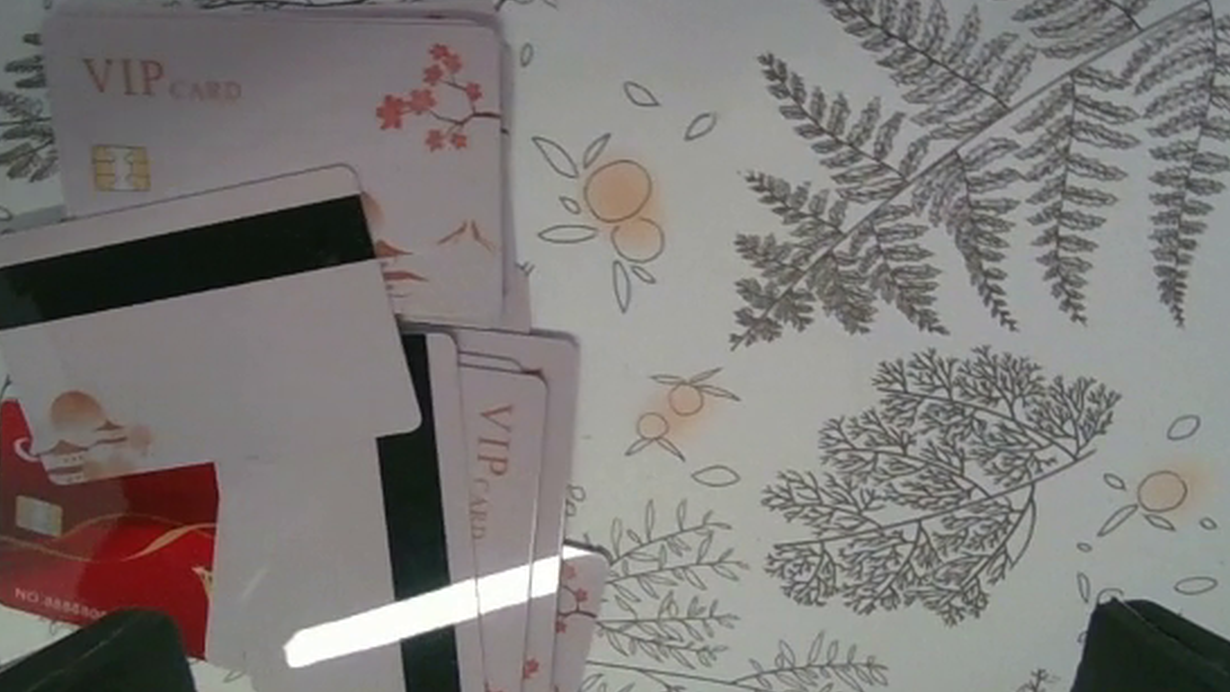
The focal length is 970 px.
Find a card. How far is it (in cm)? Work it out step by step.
Location: (179, 309)
Edge pixels: (169, 202), (213, 458)
Size in pixels = √((213 − 169)² + (458 − 202)²) = 260 px
True size ≈ 5.4 cm
Depth = focal length × true size / size in pixels = 970 × 5.4 / 260 = 20.1 cm
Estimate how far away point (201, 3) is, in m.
0.180
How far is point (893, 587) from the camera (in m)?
0.201
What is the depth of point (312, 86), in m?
0.179
